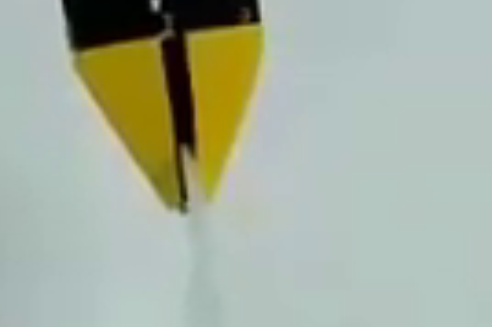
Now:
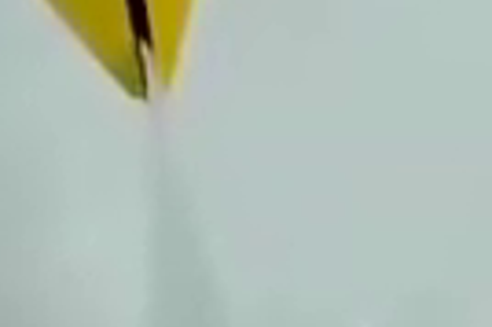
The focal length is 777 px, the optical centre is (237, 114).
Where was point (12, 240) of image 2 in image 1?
[27, 280]
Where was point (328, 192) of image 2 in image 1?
[362, 250]
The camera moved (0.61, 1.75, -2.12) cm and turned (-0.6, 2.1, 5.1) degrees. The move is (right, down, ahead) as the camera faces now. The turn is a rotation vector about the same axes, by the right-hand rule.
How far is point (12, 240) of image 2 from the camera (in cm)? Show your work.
Match in image 1: (27, 280)
Lens distortion: too large to triangulate
Depth by eye ≈ 31.7 cm
